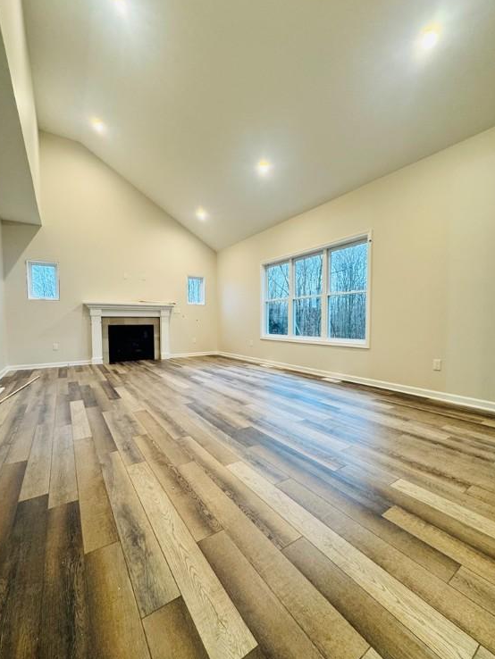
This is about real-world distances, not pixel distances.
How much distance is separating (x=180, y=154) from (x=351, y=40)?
3010 millimetres

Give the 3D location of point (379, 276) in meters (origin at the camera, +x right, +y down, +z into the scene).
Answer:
(1.78, -0.72, 3.73)

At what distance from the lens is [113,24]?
306cm

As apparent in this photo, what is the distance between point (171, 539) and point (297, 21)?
3949mm

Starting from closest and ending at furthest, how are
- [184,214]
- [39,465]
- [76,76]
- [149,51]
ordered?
[39,465], [149,51], [76,76], [184,214]

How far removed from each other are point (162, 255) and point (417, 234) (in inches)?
208

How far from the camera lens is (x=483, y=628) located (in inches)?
32.1

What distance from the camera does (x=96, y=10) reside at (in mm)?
2975

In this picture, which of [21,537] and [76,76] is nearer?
[21,537]

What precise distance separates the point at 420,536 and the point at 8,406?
372cm

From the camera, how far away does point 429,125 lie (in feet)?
9.64

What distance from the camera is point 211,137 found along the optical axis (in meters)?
4.10

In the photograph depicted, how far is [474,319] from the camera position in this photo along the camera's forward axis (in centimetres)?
288

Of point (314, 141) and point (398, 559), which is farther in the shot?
point (314, 141)

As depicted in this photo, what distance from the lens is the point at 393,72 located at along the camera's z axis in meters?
2.61

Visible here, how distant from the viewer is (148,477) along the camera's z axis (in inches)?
62.8

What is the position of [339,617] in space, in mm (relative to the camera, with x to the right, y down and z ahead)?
(286, 892, 832)

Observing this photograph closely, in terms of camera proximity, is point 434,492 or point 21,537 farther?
point 434,492

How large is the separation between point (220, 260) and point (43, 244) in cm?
378

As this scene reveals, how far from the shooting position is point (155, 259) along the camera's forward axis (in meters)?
6.51

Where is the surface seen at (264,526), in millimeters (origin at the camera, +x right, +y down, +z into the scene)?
(77, 884, 1211)

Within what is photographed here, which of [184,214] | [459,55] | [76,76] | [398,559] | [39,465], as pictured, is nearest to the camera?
[398,559]

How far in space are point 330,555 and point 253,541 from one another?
1.01 feet
